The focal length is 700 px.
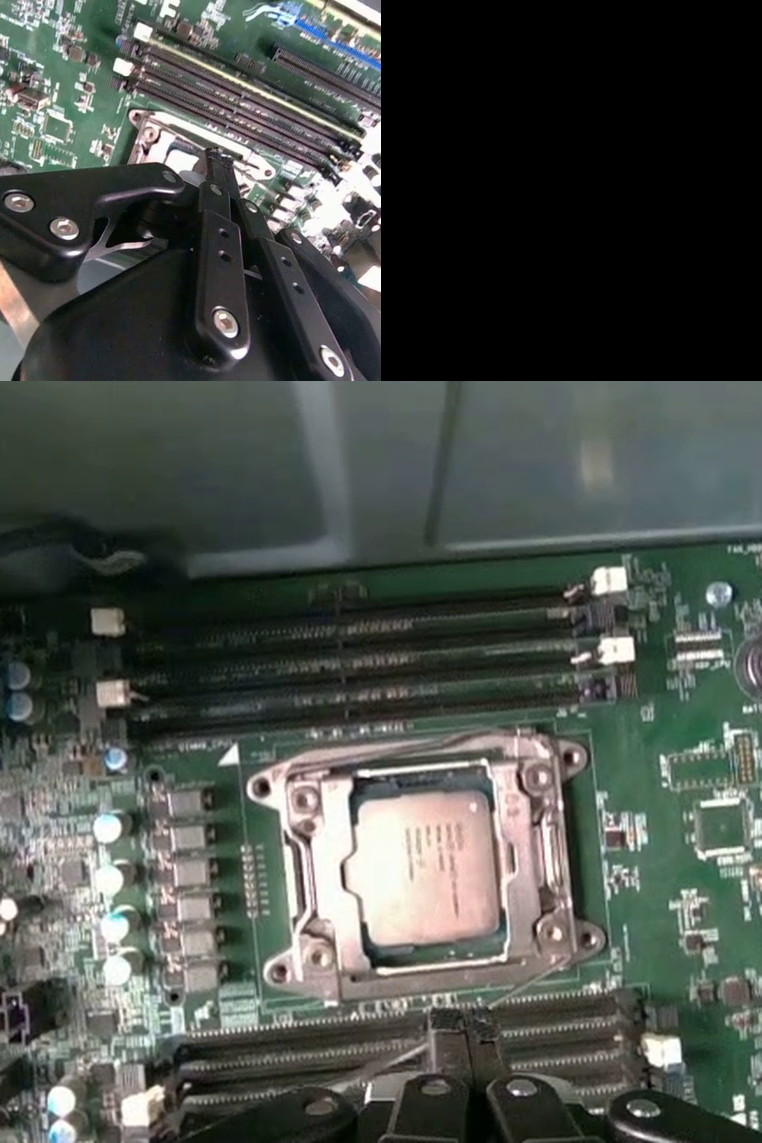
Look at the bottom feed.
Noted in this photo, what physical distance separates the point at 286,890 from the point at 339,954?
0.025 m

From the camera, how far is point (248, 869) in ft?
0.691

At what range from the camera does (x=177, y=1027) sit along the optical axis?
0.210 meters

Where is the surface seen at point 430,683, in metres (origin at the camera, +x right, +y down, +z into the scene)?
(0.015, -0.024, 0.210)

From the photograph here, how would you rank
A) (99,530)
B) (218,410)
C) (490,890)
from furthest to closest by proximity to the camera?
1. (490,890)
2. (99,530)
3. (218,410)

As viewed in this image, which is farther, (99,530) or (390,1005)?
(390,1005)

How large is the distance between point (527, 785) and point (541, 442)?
9.6 centimetres

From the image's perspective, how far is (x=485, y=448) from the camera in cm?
14.3

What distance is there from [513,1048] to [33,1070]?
0.143m

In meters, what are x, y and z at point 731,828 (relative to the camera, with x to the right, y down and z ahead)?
(0.109, 0.021, 0.210)

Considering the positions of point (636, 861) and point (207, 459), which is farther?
point (636, 861)

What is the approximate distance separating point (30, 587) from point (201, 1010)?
13.5cm

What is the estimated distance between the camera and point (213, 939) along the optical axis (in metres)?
0.204

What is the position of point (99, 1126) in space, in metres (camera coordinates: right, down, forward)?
(-0.084, 0.109, 0.210)

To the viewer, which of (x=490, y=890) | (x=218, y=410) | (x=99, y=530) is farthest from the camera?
(x=490, y=890)

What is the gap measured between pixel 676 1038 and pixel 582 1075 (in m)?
0.031

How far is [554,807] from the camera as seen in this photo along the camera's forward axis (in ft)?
0.673

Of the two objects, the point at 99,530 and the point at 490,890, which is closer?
the point at 99,530

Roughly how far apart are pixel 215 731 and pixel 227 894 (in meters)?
0.049

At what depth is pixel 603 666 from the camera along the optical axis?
0.203 metres

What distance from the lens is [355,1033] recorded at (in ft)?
0.676

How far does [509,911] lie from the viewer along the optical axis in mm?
202

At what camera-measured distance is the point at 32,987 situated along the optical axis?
0.203 metres
